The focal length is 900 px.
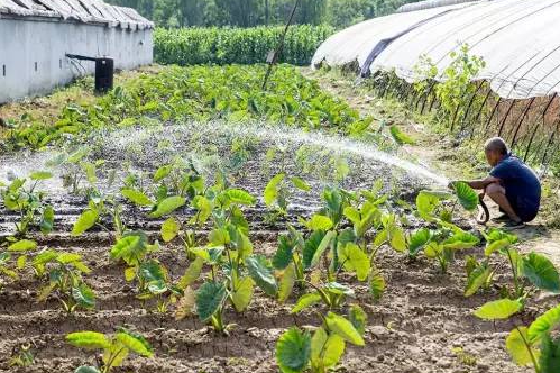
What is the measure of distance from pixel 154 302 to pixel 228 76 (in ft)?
50.9

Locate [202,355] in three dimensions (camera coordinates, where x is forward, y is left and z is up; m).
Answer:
(4.33, 0.37, -0.81)

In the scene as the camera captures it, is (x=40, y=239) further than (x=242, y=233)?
Yes

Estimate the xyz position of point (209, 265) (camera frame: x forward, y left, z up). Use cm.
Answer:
(567, 45, -50)

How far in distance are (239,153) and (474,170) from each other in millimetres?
2599

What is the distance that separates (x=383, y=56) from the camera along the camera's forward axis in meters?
19.6

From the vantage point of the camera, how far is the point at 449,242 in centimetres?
515

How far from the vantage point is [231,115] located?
1074 cm

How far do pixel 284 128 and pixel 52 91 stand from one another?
9.46 m

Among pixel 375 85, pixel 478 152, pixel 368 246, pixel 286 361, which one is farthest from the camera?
pixel 375 85

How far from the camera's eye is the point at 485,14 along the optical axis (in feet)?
54.4

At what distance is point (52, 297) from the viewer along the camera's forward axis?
5.17 m

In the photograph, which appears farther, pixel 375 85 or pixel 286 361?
pixel 375 85

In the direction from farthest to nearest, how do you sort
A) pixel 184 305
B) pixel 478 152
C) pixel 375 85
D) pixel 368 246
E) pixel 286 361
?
pixel 375 85
pixel 478 152
pixel 368 246
pixel 184 305
pixel 286 361

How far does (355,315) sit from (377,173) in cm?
493

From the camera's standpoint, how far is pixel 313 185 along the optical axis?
8.25 metres

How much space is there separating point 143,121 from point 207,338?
713cm

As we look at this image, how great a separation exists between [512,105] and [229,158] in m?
3.99

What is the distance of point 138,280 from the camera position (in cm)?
546

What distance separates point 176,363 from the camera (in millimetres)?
4173

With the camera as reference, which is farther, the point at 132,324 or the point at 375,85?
the point at 375,85

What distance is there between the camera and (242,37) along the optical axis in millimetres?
39933

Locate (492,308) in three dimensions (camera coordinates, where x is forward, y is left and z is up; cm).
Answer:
(381, -91, -52)
